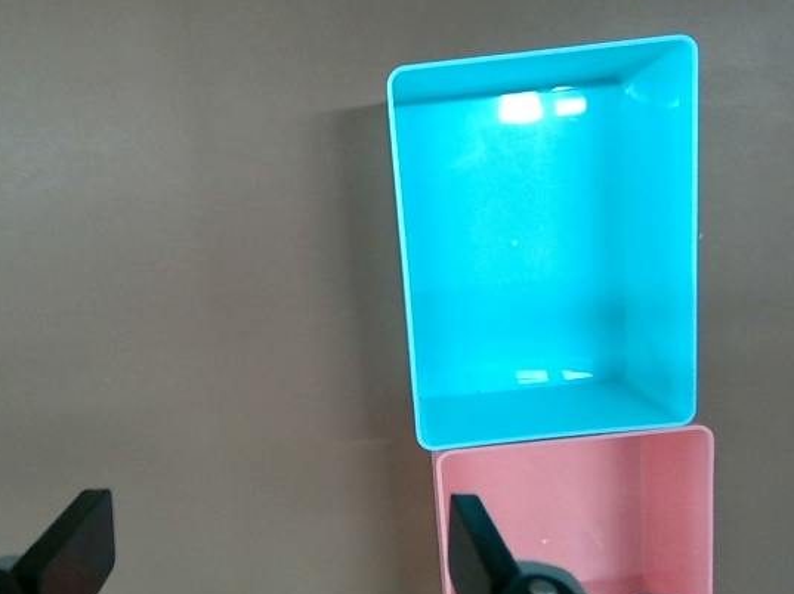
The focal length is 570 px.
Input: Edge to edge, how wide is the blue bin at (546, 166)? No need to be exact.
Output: 25 centimeters
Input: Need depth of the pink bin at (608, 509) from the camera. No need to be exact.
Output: 61 centimeters
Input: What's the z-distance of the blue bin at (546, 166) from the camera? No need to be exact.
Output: 56 centimeters
